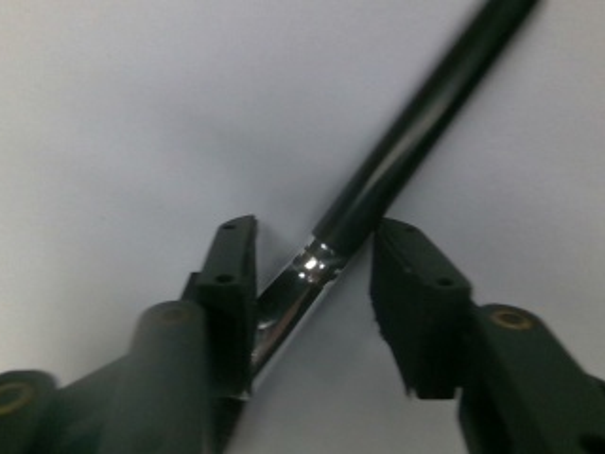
### Along the viewing direction, how far away is point x=29, y=89?
10.5 cm

### So which is further, point x=447, y=324 or the pen at x=409, y=142?
the pen at x=409, y=142

### Please give distance of the pen at x=409, y=142 from point x=384, y=203.
1.4 cm

### Quick check: how far is point x=483, y=40 from point x=225, y=176?
6.9 cm

### Estimate depth: point x=384, y=203.
9.0 cm

### What's the camera depth reading for point x=157, y=110?
10.5 cm

### Tell me the distance from the viewpoint to point x=335, y=182.
10.5 cm

### how far is it point x=157, y=110 to point x=29, y=89
3.6 cm

